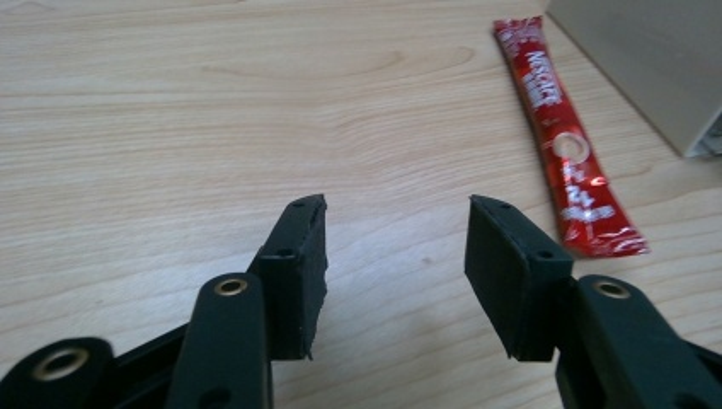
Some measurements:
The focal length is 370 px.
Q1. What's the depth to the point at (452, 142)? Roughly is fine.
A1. Around 17 cm

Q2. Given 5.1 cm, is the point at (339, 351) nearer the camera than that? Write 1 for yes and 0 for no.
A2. 0

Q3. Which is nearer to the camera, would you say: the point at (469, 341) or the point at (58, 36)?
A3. The point at (469, 341)

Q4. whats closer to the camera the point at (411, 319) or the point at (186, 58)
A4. The point at (411, 319)

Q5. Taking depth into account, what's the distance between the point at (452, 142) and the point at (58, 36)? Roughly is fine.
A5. Around 19 cm

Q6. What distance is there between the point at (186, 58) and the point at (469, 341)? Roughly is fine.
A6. Around 17 cm

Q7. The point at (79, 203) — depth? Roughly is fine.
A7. Around 13 cm

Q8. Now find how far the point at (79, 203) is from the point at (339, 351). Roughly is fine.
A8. Around 11 cm

